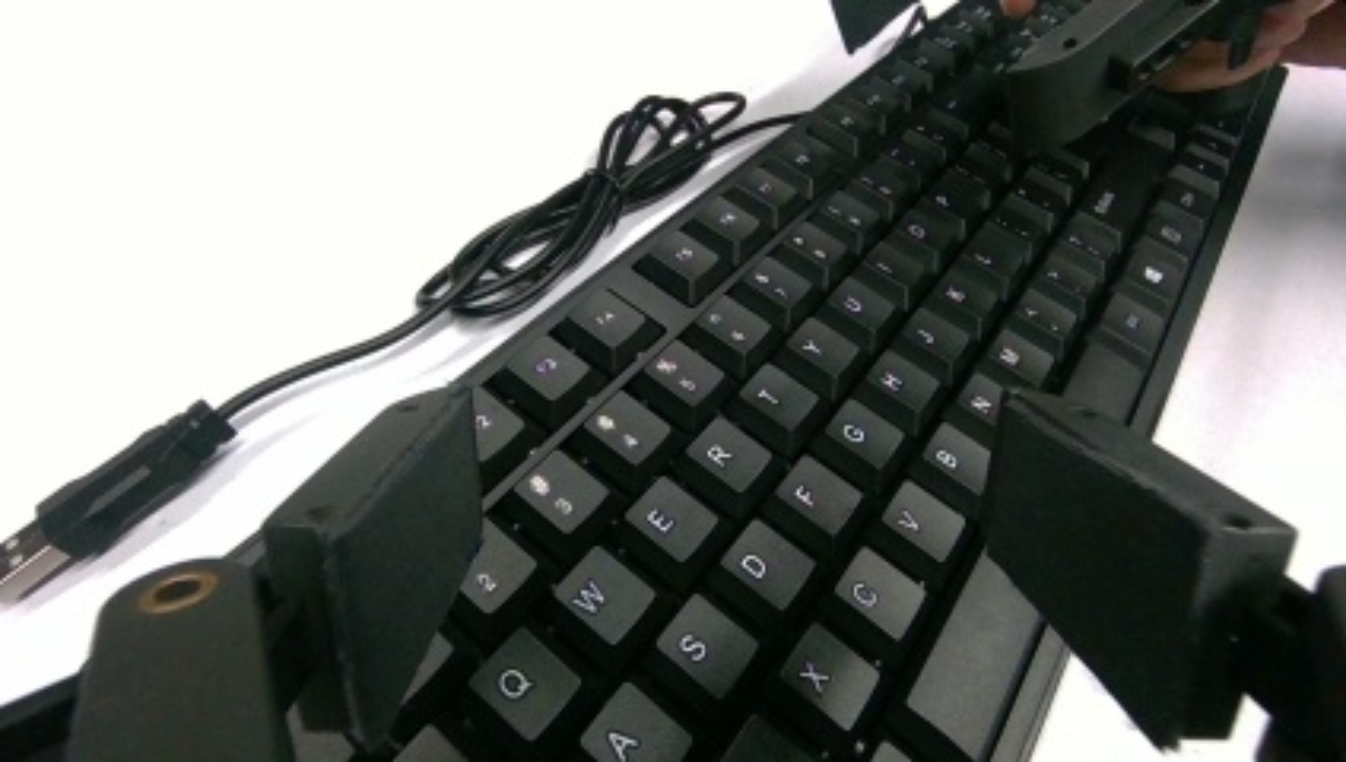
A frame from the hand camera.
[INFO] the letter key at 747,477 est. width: 1.5cm.
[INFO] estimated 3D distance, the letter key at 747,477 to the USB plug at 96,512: 12.4cm.
